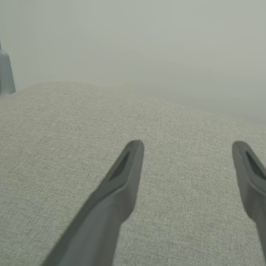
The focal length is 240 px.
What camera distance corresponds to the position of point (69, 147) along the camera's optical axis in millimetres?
322

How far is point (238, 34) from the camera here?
601 mm

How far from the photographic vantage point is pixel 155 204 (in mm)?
248

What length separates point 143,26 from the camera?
696 mm

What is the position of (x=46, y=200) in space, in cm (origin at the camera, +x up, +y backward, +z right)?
(-6.4, -25.4, -7.9)

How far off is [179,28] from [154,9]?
0.081m

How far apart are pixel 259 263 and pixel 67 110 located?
0.333m

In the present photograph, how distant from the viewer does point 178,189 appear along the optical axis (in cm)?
26.5

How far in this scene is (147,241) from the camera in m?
0.215

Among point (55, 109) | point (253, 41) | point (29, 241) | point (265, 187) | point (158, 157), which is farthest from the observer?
point (253, 41)

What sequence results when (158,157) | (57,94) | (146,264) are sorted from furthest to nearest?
(57,94) → (158,157) → (146,264)

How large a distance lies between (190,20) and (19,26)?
1.797 feet

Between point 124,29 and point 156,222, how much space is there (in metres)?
0.629

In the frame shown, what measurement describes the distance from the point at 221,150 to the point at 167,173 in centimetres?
9.8

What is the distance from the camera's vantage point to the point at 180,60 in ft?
2.307

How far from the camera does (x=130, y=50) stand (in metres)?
0.750

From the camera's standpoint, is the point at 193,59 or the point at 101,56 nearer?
the point at 193,59

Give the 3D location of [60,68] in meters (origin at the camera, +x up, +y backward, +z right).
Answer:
(0.218, -0.887, -0.238)

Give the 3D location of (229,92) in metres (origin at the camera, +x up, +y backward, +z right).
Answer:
(0.129, -0.693, 0.296)

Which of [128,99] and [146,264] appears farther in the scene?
[128,99]

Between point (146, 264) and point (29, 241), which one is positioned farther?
point (29, 241)

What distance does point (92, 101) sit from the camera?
0.441 meters

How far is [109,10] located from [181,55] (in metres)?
0.238
